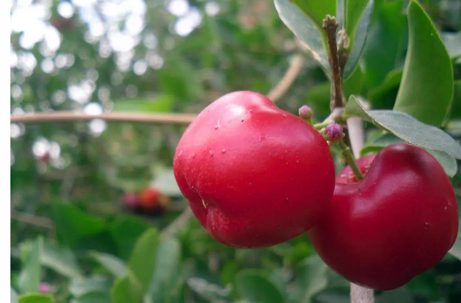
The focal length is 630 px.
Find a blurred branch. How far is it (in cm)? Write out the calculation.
Position in the image: (103, 116)
Edges: (10, 116), (194, 118)
Size in pixels = √((194 − 10)² + (118 − 116)²) = 184 px
Actual size ≈ 4.5 cm
Depth = focal length × actual size / size in pixels = 630 × 4.5 / 184 = 15.4 cm
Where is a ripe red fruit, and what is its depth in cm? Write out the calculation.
Position in the image: (253, 171)
Edges: (188, 127), (321, 215)
Size in pixels = √((321 − 188)² + (215 − 127)²) = 159 px
Actual size ≈ 2.0 cm
Depth = focal length × actual size / size in pixels = 630 × 2.0 / 159 = 7.9 cm
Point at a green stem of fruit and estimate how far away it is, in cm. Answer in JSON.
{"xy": [350, 159], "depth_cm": 8.7}
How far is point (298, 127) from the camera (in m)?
0.082
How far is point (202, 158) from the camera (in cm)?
8.1
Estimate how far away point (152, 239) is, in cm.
12.7
